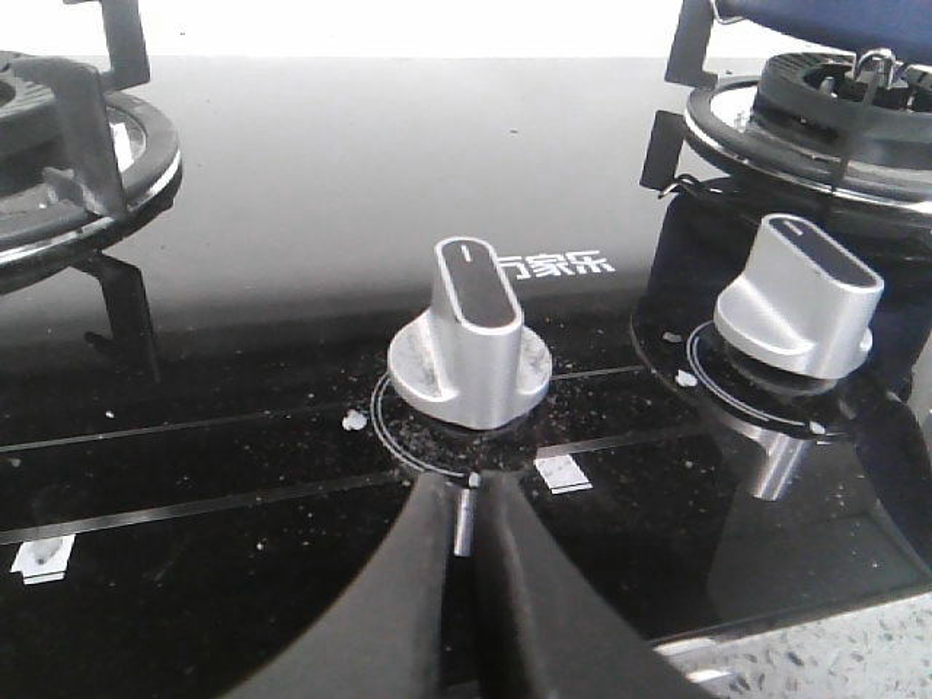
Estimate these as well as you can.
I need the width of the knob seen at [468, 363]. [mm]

37 mm.

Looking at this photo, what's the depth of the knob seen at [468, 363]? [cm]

16.7 cm.

